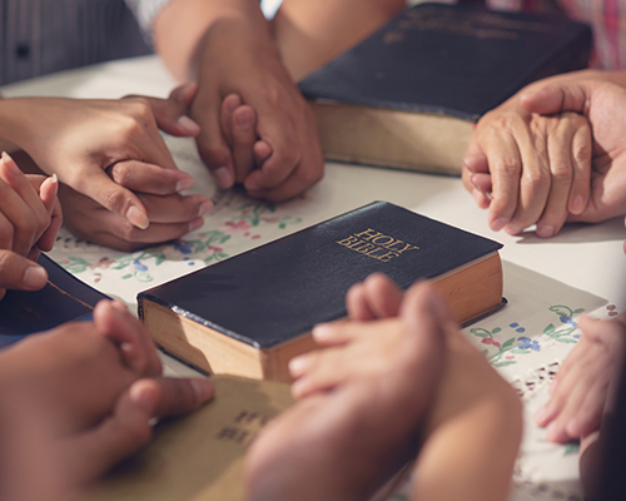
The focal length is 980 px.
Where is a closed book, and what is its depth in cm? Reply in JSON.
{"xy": [313, 287], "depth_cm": 53.7}
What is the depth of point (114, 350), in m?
0.46
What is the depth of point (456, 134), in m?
0.73
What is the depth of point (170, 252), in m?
0.66
